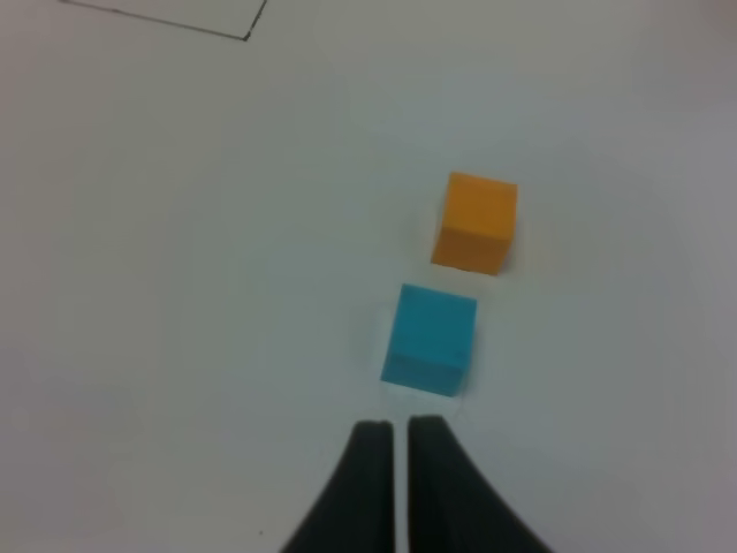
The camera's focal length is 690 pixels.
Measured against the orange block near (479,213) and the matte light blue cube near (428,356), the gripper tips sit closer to the matte light blue cube.
